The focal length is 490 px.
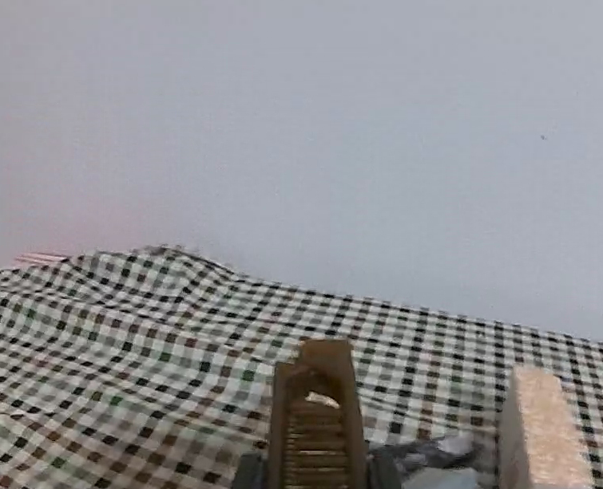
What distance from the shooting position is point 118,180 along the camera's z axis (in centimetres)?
42.4

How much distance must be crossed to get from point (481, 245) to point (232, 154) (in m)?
0.208

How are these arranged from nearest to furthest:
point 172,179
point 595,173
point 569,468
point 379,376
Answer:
point 569,468 < point 379,376 < point 595,173 < point 172,179

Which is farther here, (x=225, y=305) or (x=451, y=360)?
(x=225, y=305)

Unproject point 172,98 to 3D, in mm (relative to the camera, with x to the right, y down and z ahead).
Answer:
(-106, -125, 389)

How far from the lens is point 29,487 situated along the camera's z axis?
17.9cm

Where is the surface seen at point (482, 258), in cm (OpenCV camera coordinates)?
(14.2, 0.8, 37.2)

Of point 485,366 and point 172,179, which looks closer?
point 485,366

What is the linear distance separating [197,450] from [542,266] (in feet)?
0.964

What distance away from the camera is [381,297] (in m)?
0.401

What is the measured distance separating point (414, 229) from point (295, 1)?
199mm

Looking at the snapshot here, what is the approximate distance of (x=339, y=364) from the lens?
0.144m

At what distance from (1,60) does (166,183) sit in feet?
0.771

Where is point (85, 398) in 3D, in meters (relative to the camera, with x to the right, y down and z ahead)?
(-0.120, 0.080, 0.243)

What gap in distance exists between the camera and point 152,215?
1.402 feet

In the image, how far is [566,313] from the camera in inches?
14.34

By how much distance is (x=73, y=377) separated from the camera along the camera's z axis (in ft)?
0.853

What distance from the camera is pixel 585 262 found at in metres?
0.348

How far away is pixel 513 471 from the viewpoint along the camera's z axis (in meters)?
0.179

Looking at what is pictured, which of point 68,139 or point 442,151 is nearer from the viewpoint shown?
point 442,151

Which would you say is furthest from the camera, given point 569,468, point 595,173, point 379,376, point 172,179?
point 172,179

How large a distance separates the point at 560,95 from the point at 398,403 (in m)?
0.250

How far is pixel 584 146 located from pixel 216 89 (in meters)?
0.284
